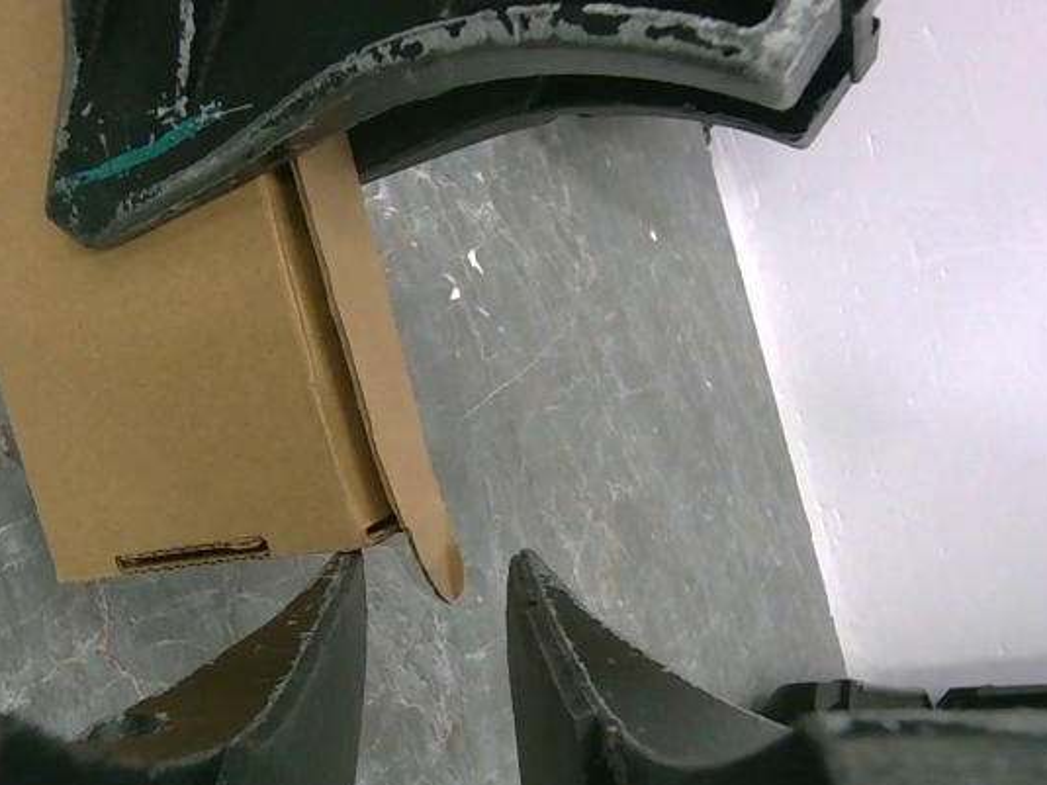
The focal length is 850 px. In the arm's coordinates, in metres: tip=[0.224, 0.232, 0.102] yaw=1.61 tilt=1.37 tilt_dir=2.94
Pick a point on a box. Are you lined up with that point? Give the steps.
Box: at (196, 347)
Spot straight below the gripper: (435, 567)
Gap right in the image ≈ -0.041 m
Gap up in the image ≈ 0.034 m
Image right, in the arm's axes = (cos(yaw), sin(yaw)) = (cos(1.61), sin(1.61)) = (-0.039, 0.999)
Image up, in the arm's axes = (-sin(yaw), cos(yaw)) = (-0.999, -0.039)
Move = gap right × image right + gap up × image up = -0.041 × (-0.039, 0.999) + 0.034 × (-0.999, -0.039) = (-0.032, -0.042) m
Target = tip + move = (0.224, 0.232) + (-0.032, -0.042) = (0.192, 0.190) m
Distance to move = √((-0.032)² + (-0.042)²) = 0.053 m
Lined up (within 0.02 m)? 0.053 ≥ 0.02, so no
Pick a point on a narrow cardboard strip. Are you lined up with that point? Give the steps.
Narrow cardboard strip: at (329, 186)
Spot straight below the gripper: (435, 567)
Gap right in the image ≈ -0.037 m
Gap up in the image ≈ 0.054 m
Image right, in the arm's axes = (cos(yaw), sin(yaw)) = (cos(1.61), sin(1.61)) = (-0.039, 0.999)
Image up, in the arm's axes = (-sin(yaw), cos(yaw)) = (-0.999, -0.039)
Move = gap right × image right + gap up × image up = -0.037 × (-0.039, 0.999) + 0.054 × (-0.999, -0.039) = (-0.053, -0.039) m
Target = tip + move = (0.224, 0.232) + (-0.053, -0.039) = (0.171, 0.193) m
Distance to move = √((-0.053)² + (-0.039)²) = 0.066 m
Lined up (within 0.02 m)? 0.066 ≥ 0.02, so no
